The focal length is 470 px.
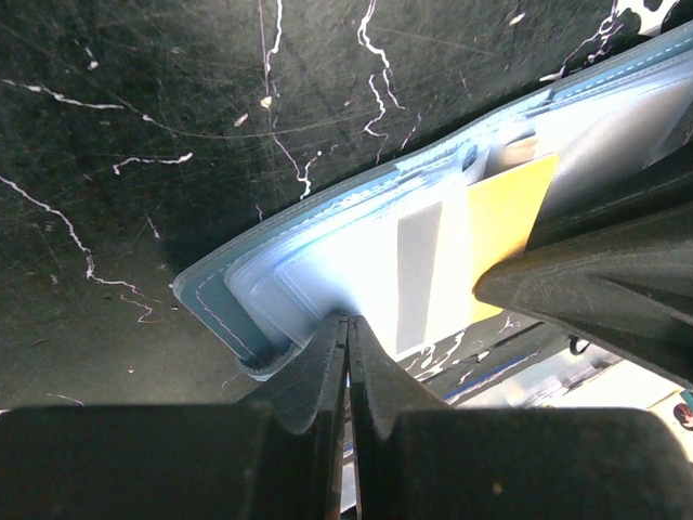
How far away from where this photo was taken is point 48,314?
9.8 cm

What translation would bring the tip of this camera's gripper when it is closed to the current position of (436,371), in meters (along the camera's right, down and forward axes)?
(0.059, 0.053, 0.153)

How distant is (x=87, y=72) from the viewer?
6.5 centimetres

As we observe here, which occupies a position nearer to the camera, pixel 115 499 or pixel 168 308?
pixel 115 499

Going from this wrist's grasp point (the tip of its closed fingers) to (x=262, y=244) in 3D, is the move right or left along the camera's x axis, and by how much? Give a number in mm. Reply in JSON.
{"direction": "left", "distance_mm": 19}

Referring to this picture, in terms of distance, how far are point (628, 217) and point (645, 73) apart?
0.144ft

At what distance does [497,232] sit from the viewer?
0.144 meters

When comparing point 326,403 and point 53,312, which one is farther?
point 53,312

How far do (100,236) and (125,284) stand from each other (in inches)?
0.65

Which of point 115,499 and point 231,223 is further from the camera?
point 231,223

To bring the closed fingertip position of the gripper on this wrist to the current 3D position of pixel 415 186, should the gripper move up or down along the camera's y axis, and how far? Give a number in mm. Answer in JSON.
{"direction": "up", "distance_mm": 37}

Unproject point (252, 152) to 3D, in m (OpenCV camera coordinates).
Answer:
(-0.018, -0.021, 0.090)

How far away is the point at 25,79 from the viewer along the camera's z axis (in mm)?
62

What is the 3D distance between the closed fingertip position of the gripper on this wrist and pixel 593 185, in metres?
0.092

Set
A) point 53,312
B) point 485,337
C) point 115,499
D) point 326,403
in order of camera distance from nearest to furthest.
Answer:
point 115,499 < point 326,403 < point 53,312 < point 485,337

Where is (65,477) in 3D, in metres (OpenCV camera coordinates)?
(-0.018, 0.014, 0.030)

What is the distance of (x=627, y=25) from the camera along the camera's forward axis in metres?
0.113

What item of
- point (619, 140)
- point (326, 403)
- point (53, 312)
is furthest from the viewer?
point (619, 140)

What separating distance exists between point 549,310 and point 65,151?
0.144 metres

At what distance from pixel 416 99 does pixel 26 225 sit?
0.077 metres

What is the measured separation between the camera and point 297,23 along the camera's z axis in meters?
0.073

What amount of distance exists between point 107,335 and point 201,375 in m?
0.045

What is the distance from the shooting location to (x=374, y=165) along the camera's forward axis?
11.0 cm

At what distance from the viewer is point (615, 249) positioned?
0.133 m

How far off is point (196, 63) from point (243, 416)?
5.8 cm

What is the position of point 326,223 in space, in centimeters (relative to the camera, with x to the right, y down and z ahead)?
(-0.5, -0.9, 11.1)

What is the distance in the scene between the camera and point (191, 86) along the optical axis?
73mm
